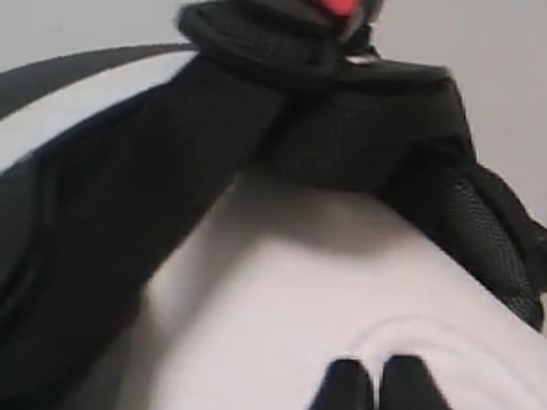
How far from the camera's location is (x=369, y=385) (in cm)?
10.7

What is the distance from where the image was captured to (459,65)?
647 mm

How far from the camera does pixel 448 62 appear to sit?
2.118ft

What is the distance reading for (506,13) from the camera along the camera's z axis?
60.8 centimetres
